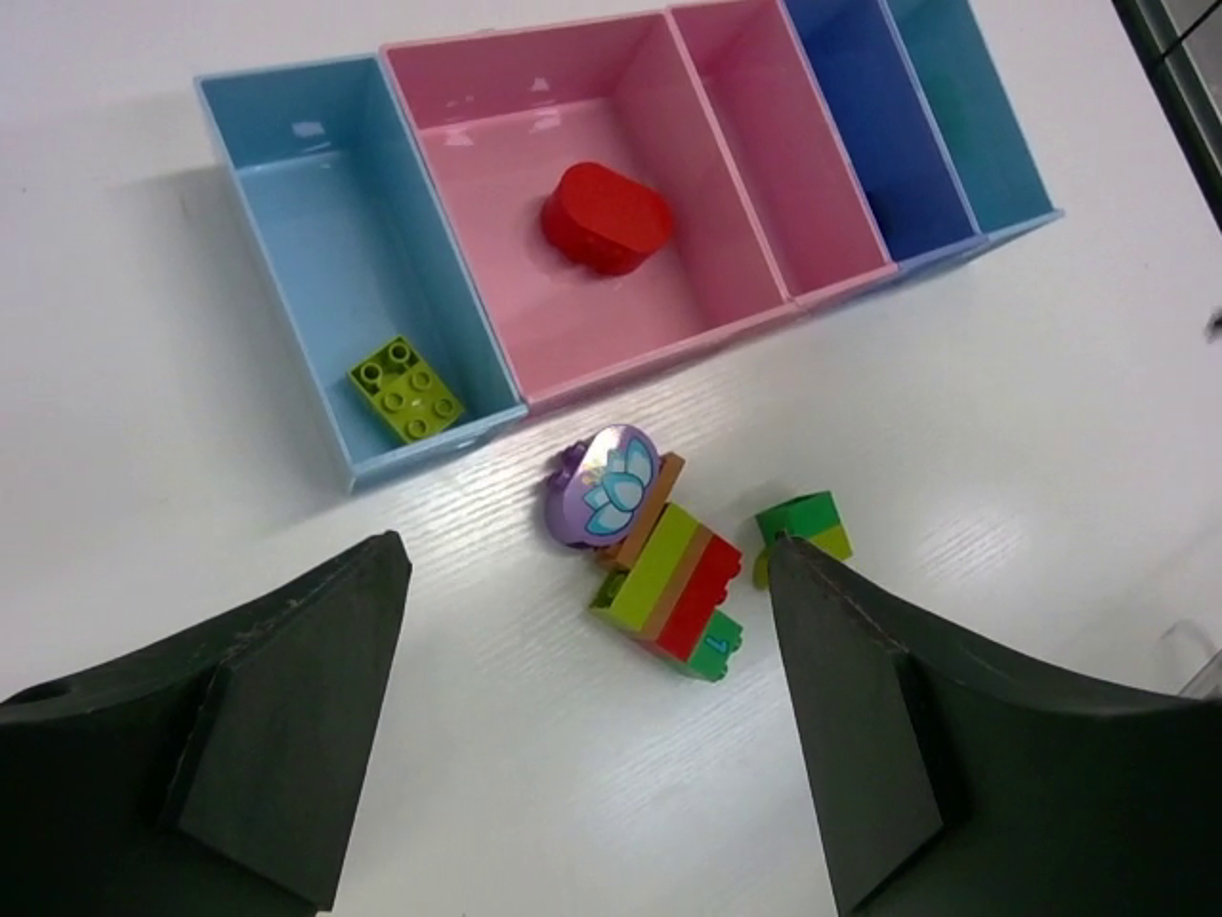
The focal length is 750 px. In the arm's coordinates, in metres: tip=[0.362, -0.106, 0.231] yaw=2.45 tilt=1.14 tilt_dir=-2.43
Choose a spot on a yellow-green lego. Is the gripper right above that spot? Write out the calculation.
Yellow-green lego: at (396, 383)
Going straight down, the gripper lands at: (442, 606)
Offset right in the picture: about -0.029 m
Offset up in the picture: about 0.098 m
Picture right, in the arm's axes = (cos(yaw), sin(yaw)) = (cos(2.45), sin(2.45)) = (-0.770, 0.638)
Picture up, in the arm's axes = (-sin(yaw), cos(yaw)) = (-0.638, -0.770)
Move = offset right * picture right + offset up * picture up = -0.029 * (-0.770, 0.638) + 0.098 * (-0.638, -0.770) = (-0.040, -0.094) m
Goal = tip + move = (0.362, -0.106) + (-0.040, -0.094) = (0.322, -0.200) m
Length of the move = sqrt((-0.040)^2 + (-0.094)^2) = 0.102 m
Lined up (within 0.02 m)? 0.102 >= 0.02, so no
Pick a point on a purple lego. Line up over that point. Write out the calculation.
Purple lego: at (604, 476)
Going straight down, the gripper lands at: (442, 606)
Offset right in the picture: about 0.070 m
Offset up in the picture: about 0.059 m
Picture right, in the arm's axes = (cos(yaw), sin(yaw)) = (cos(2.45), sin(2.45)) = (-0.770, 0.638)
Picture up, in the arm's axes = (-sin(yaw), cos(yaw)) = (-0.638, -0.770)
Move = offset right * picture right + offset up * picture up = 0.070 * (-0.770, 0.638) + 0.059 * (-0.638, -0.770) = (-0.092, -0.001) m
Goal = tip + move = (0.362, -0.106) + (-0.092, -0.001) = (0.270, -0.107) m
Length of the move = sqrt((-0.092)^2 + (-0.001)^2) = 0.092 m
Already lined up (within 0.02 m)? 0.092 >= 0.02, so no
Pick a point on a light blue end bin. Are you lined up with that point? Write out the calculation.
Light blue end bin: at (354, 237)
Going straight down, the gripper lands at: (442, 606)
Offset right in the picture: about -0.052 m
Offset up in the picture: about 0.175 m
Picture right, in the arm's axes = (cos(yaw), sin(yaw)) = (cos(2.45), sin(2.45)) = (-0.770, 0.638)
Picture up, in the arm's axes = (-sin(yaw), cos(yaw)) = (-0.638, -0.770)
Move = offset right * picture right + offset up * picture up = -0.052 * (-0.770, 0.638) + 0.175 * (-0.638, -0.770) = (-0.072, -0.168) m
Goal = tip + move = (0.362, -0.106) + (-0.072, -0.168) = (0.290, -0.274) m
Length of the move = sqrt((-0.072)^2 + (-0.168)^2) = 0.183 m
Lined up (within 0.02 m)? 0.183 >= 0.02, so no
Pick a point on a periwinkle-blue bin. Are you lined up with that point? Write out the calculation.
Periwinkle-blue bin: at (850, 39)
Going straight down, the gripper lands at: (442, 606)
Offset right in the picture: about 0.222 m
Offset up in the picture: about 0.337 m
Picture right, in the arm's axes = (cos(yaw), sin(yaw)) = (cos(2.45), sin(2.45)) = (-0.770, 0.638)
Picture up, in the arm's axes = (-sin(yaw), cos(yaw)) = (-0.638, -0.770)
Move = offset right * picture right + offset up * picture up = 0.222 * (-0.770, 0.638) + 0.337 * (-0.638, -0.770) = (-0.386, -0.118) m
Goal = tip + move = (0.362, -0.106) + (-0.386, -0.118) = (-0.024, -0.224) m
Length of the move = sqrt((-0.386)^2 + (-0.118)^2) = 0.404 m
Lined up (within 0.02 m)? 0.404 >= 0.02, so no
